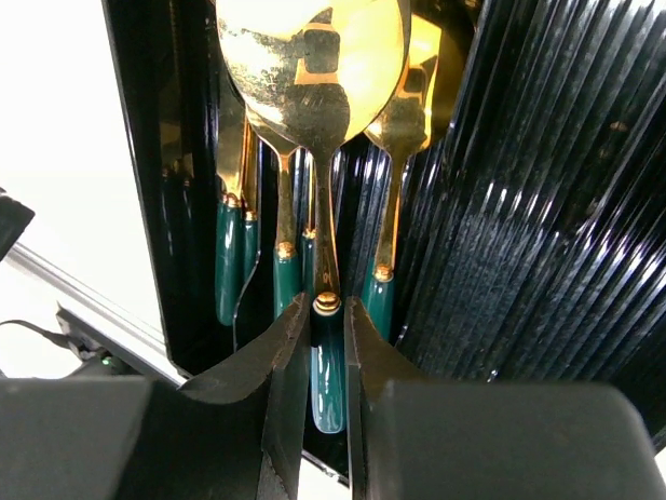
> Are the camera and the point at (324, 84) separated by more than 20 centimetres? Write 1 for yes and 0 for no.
0
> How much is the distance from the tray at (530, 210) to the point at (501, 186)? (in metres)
About 0.013 metres.
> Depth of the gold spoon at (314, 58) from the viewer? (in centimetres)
About 10.2 centimetres.
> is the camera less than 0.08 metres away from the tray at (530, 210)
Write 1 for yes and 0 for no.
0
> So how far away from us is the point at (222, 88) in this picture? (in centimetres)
About 18.7 centimetres.
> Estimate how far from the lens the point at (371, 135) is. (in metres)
About 0.138 metres.
